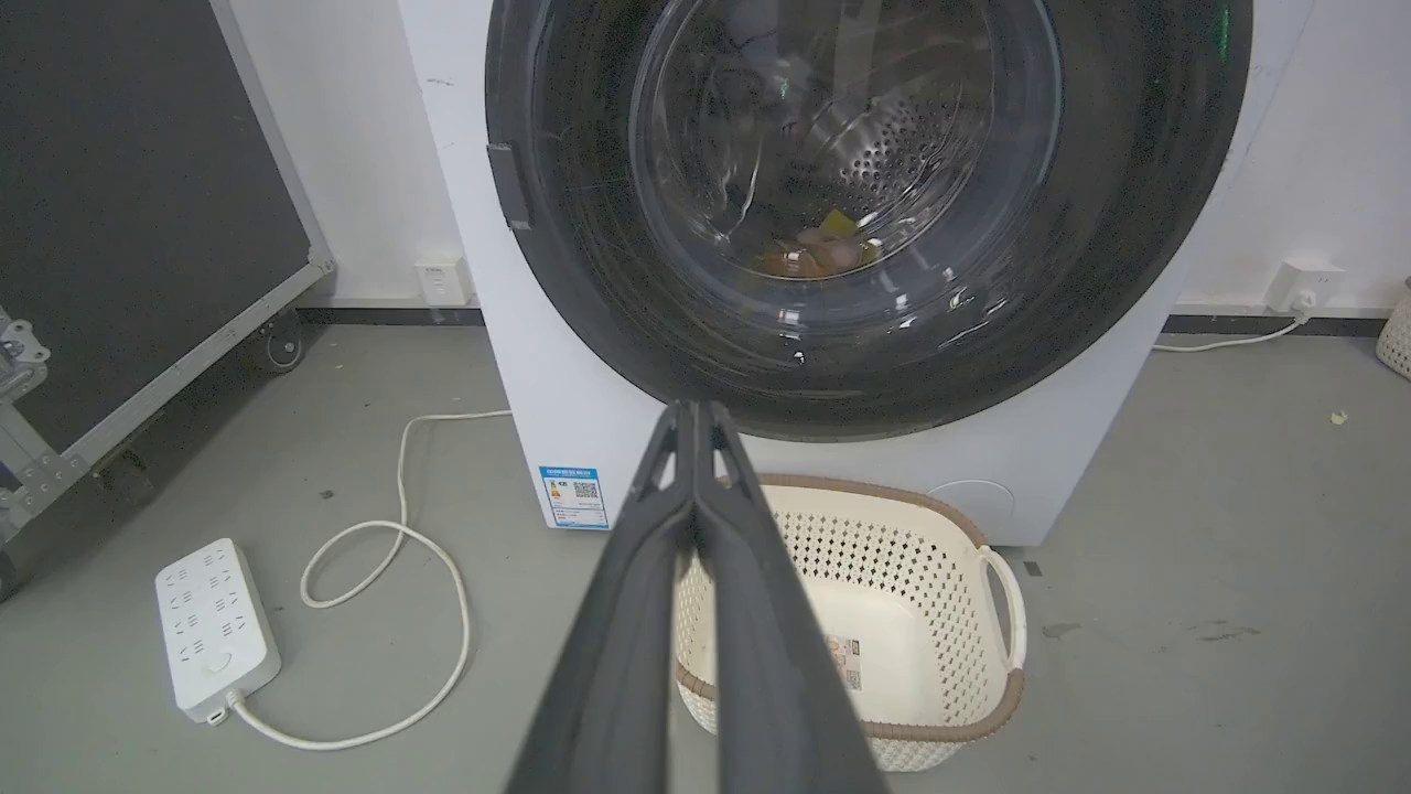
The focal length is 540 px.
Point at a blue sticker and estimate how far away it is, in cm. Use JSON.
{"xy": [570, 483], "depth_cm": 64.2}
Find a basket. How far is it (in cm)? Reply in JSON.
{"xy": [889, 553], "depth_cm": 60.7}
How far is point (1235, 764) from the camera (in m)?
0.478
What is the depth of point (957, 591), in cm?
53.8
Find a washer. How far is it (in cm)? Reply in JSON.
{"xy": [854, 202], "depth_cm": 45.6}
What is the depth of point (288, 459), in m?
0.884
